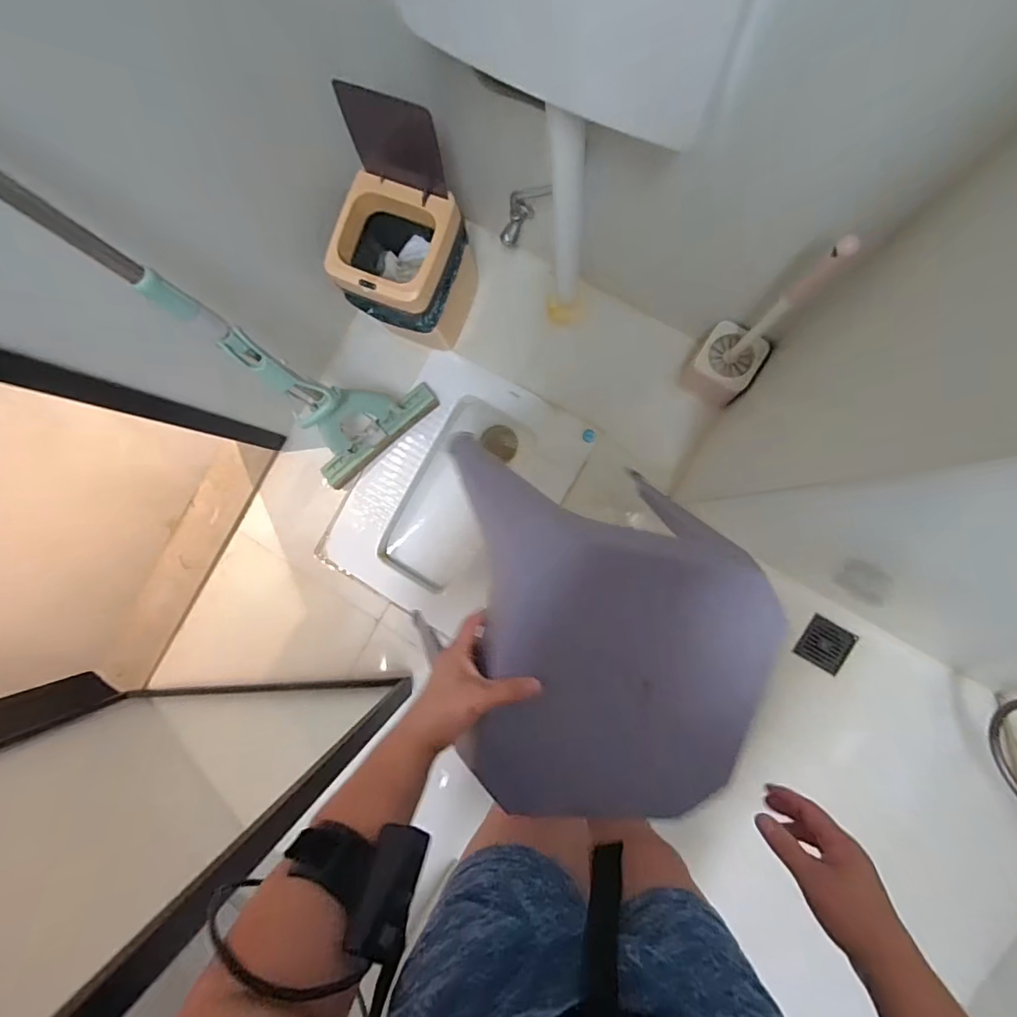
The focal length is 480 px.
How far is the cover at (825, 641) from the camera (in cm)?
105.5
